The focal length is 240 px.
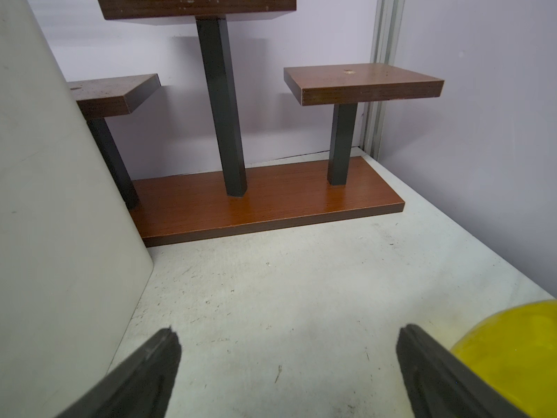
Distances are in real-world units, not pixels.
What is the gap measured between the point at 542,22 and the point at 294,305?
345 millimetres

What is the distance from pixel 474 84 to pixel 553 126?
96 millimetres

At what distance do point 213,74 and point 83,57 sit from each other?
0.718 ft

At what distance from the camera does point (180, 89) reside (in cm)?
37.0

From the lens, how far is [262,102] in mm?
410

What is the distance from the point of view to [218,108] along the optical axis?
0.281 metres

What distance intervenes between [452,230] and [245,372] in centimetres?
29.4

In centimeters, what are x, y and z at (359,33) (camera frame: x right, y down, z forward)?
(13.6, -27.5, 38.6)

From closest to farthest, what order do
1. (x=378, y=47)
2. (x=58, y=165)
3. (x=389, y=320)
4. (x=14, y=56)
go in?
(x=14, y=56), (x=58, y=165), (x=389, y=320), (x=378, y=47)

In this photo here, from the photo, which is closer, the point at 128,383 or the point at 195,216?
the point at 128,383

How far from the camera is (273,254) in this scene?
0.287 m

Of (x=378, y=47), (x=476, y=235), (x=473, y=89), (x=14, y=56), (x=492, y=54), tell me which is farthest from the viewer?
(x=378, y=47)

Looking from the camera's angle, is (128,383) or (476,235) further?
(476,235)

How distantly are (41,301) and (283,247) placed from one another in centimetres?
21.1

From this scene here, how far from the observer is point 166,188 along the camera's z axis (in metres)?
0.385

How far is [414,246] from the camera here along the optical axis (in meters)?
0.285

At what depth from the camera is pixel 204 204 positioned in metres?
0.344

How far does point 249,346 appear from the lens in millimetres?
204

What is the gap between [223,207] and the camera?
1.110ft

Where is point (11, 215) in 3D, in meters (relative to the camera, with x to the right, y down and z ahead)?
(-0.146, 0.003, 0.133)

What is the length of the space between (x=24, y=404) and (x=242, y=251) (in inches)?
7.54

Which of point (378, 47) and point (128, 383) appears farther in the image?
point (378, 47)

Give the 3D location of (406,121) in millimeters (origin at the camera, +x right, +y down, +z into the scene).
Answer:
(223, -141, 399)
